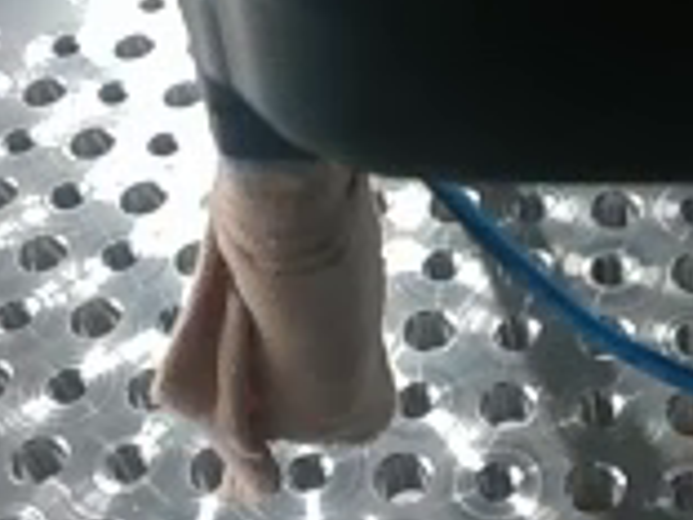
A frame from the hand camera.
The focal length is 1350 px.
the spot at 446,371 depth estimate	21 cm
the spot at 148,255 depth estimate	24 cm
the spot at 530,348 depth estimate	21 cm
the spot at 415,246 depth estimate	23 cm
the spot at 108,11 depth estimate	29 cm
